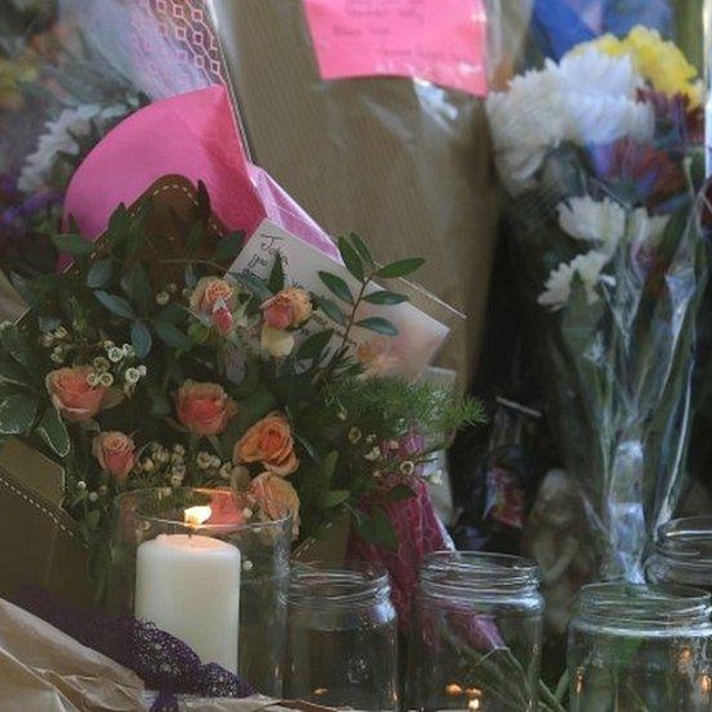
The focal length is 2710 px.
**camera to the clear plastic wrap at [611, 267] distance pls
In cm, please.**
171

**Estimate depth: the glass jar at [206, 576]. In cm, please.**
131

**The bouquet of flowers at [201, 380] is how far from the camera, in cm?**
144

